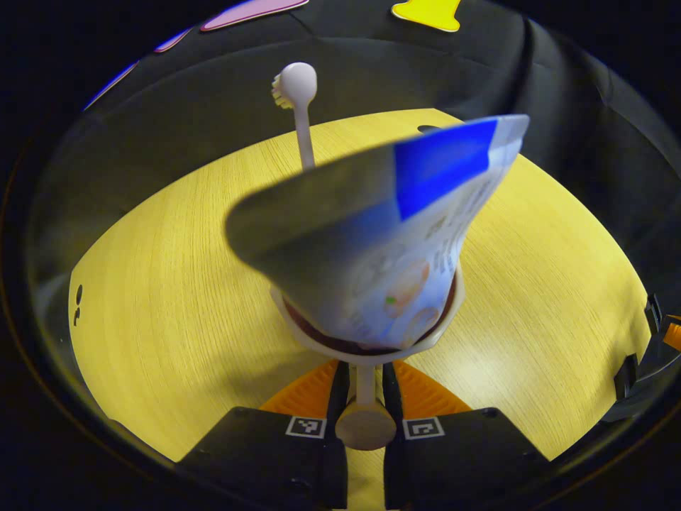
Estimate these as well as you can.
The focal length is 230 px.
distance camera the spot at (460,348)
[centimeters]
15.5 centimeters

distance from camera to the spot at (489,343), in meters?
0.152 meters

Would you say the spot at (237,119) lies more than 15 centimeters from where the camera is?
yes

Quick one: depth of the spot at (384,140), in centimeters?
31.6 centimeters

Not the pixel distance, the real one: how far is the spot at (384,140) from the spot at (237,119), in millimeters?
244 millimeters

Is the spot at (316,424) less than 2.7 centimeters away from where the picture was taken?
no

